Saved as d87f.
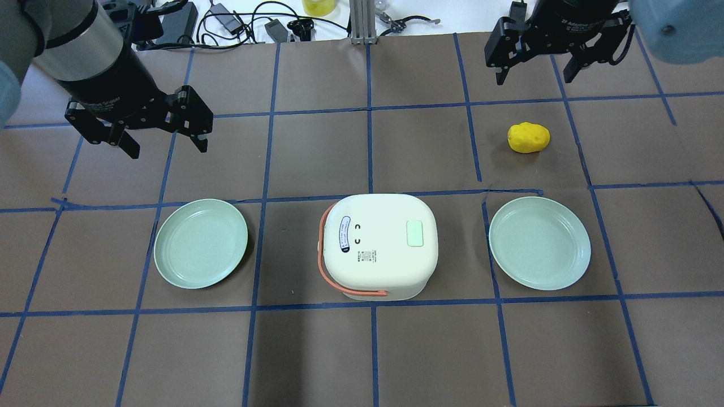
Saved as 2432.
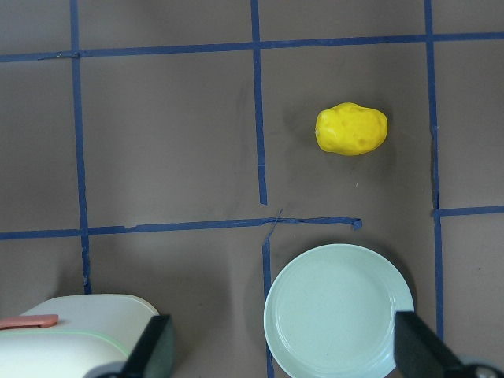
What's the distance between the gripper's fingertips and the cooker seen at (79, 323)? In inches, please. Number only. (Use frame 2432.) 11.2
